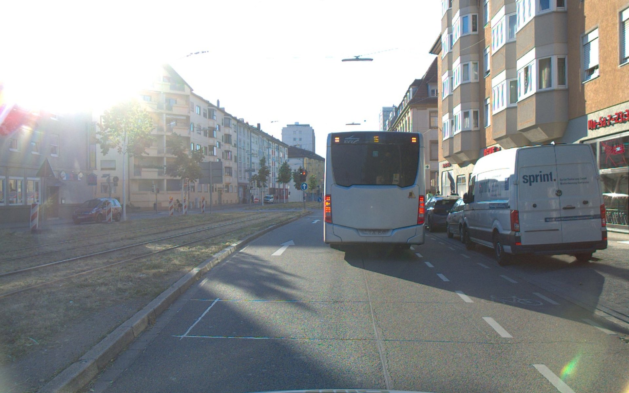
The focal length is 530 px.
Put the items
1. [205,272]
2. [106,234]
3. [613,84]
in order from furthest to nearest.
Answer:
[106,234]
[613,84]
[205,272]

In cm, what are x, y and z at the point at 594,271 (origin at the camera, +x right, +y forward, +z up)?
(536, 1034, -146)

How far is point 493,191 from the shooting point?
1265cm

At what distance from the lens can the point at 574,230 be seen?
35.8 feet

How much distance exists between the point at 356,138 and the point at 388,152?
2.84 feet

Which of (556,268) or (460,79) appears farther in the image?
(460,79)

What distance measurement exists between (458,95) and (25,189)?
3018 cm

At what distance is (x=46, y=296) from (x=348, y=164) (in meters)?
7.27

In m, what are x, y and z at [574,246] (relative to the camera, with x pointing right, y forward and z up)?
(5.25, 10.91, -1.05)

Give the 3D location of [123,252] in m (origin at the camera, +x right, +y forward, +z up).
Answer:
(-5.39, 14.55, -1.56)

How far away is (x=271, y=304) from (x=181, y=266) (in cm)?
408

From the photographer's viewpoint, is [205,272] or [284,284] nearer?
[284,284]

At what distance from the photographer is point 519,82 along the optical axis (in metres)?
22.2

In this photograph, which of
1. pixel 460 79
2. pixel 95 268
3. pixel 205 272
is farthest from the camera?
pixel 460 79

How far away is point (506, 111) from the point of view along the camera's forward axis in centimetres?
2387

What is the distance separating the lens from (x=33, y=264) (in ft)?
40.1

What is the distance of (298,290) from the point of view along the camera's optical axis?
348 inches

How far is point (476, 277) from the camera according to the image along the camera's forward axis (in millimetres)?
10255

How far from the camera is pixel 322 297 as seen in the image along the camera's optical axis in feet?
27.1

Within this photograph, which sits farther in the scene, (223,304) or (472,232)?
(472,232)

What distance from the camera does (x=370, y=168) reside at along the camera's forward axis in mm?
12925

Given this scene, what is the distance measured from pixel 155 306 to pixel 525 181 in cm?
784

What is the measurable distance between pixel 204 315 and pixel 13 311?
7.93ft
